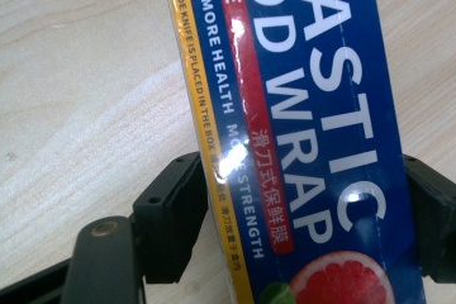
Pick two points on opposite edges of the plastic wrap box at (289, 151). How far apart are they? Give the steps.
Actual size ~ 4.4 cm
Endpoints: (204, 166), (398, 134)
Size in the image = sqrt((398 - 204)**2 + (166 - 134)**2) = 197 px
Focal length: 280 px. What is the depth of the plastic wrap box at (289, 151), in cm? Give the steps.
Depth = focal length * actual size / size in the image = 280 * 4.4 / 197 = 6.3 cm
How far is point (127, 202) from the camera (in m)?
0.109
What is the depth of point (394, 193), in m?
0.063
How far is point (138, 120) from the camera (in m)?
0.108
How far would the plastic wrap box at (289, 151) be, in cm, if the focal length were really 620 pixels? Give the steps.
Depth = focal length * actual size / size in the image = 620 * 4.4 / 197 = 13.8 cm
